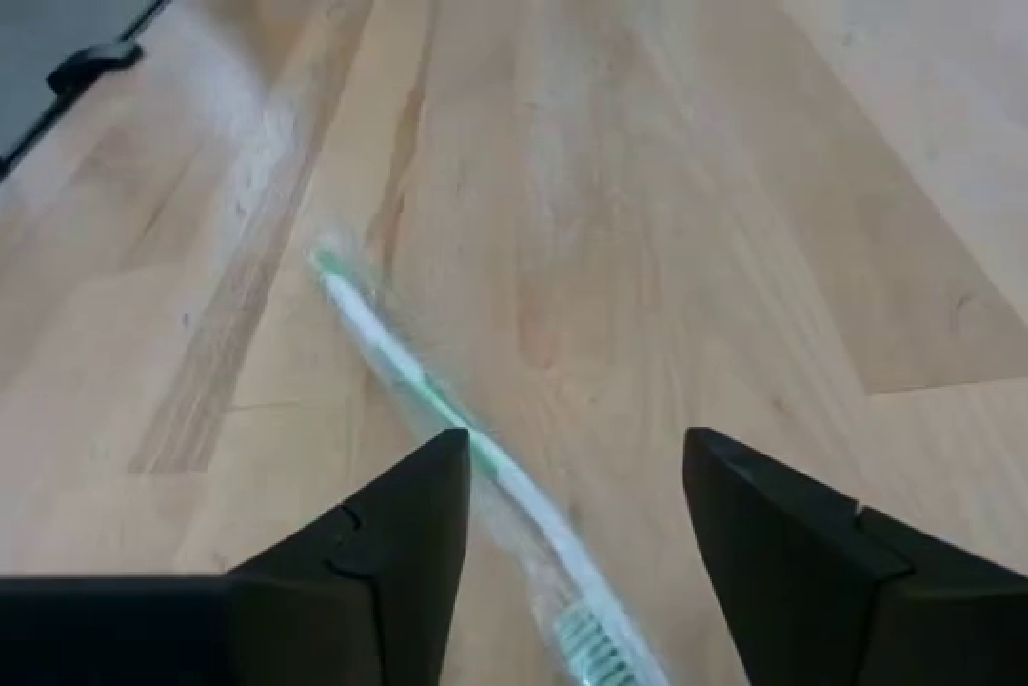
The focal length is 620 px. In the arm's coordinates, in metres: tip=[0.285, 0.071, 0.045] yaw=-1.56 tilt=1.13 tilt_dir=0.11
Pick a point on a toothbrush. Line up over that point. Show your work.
Toothbrush: at (600, 645)
Spot straight below the gripper: (603, 568)
Gap right in the image ≈ -0.002 m
Gap up in the image ≈ -0.017 m
Image right, in the arm's axes = (cos(yaw), sin(yaw)) = (cos(-1.56), sin(-1.56)) = (0.011, -1.000)
Image up, in the arm's axes = (-sin(yaw), cos(yaw)) = (1.000, 0.011)
Move = gap right · image right + gap up · image up = -0.002 · (0.011, -1.000) + (-0.017) · (1.000, 0.011) = (-0.017, 0.002) m
New position = tip + move = (0.285, 0.071) + (-0.017, 0.002) = (0.268, 0.073) m
Distance to move = √((-0.017)² + 0.002²) = 0.017 m
Lined up already (within 0.02 m)? 0.017 < 0.02, so yes
